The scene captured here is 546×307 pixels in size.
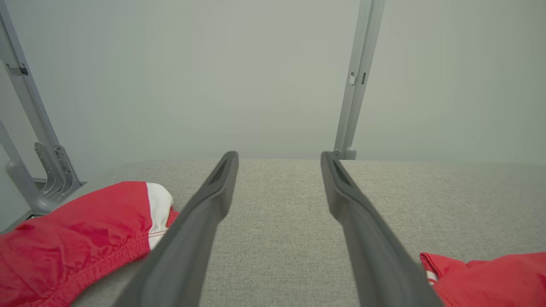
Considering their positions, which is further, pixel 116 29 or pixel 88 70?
pixel 88 70

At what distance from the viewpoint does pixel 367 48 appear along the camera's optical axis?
0.60 metres

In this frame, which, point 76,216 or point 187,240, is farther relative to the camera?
point 76,216

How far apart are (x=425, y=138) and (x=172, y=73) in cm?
87.2

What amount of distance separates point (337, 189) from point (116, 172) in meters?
0.44

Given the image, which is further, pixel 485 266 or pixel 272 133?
pixel 272 133

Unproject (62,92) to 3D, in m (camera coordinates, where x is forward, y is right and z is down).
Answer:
(0.623, -0.653, -0.172)

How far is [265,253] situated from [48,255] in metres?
0.21

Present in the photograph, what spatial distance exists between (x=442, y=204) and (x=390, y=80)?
18.13 inches

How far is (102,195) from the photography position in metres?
0.26

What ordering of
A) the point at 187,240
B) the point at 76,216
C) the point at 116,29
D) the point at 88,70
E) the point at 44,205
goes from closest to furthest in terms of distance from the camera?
the point at 187,240, the point at 76,216, the point at 116,29, the point at 88,70, the point at 44,205

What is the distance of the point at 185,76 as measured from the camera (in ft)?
2.01

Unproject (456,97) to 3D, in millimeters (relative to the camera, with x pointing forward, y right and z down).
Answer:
(662, 606, -164)

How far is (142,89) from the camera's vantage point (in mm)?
626

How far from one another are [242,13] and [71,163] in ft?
2.65

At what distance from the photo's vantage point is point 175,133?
69.5 centimetres

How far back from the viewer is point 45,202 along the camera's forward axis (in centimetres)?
65.7

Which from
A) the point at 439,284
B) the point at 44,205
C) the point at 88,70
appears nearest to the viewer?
the point at 439,284

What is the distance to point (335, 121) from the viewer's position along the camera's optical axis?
2.258 ft

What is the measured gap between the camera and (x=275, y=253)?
0.23 metres

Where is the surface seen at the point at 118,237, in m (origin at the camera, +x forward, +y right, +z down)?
(0.204, -0.154, 0.091)

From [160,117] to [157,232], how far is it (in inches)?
21.53

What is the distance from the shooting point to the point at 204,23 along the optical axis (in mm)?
552
